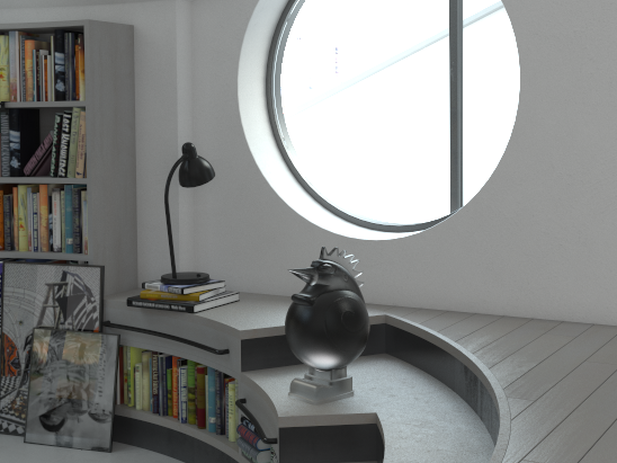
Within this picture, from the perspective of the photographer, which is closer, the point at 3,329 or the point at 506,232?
the point at 506,232

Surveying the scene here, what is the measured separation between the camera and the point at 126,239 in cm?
515

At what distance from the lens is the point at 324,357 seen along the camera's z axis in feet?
12.0

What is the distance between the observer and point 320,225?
4.83m

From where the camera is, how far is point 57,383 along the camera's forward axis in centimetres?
493

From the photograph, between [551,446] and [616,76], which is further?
[616,76]

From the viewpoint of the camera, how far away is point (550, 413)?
293 cm

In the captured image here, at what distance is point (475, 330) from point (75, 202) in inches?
83.7

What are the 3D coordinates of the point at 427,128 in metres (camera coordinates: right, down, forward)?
(2.96, -2.56, 24.71)

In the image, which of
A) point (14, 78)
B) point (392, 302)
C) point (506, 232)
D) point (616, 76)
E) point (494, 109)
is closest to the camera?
point (616, 76)

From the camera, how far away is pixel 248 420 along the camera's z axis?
4.13 metres

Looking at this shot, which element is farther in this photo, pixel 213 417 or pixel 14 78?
pixel 14 78

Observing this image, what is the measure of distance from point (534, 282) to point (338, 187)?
21016mm

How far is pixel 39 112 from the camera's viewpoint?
532cm

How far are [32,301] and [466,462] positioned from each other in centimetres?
274

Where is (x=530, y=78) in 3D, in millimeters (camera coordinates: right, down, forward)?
(952, -655, 4216)

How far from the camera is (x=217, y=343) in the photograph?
4.35 m

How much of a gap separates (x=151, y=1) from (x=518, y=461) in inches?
131

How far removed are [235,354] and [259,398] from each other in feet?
1.00

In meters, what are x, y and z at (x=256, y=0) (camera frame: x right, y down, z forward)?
(-0.26, -1.14, 4.87)

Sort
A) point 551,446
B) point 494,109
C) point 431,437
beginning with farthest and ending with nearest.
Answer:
point 494,109, point 431,437, point 551,446

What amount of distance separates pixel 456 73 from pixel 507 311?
18147 mm

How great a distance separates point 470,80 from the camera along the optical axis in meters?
41.0
